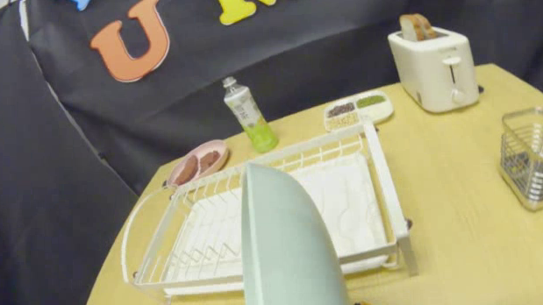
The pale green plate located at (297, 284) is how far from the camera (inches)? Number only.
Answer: 3.2
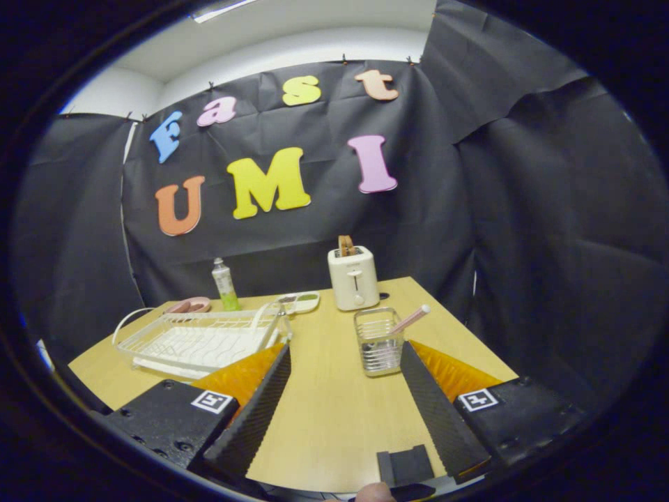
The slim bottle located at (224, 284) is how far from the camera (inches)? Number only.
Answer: 26.9
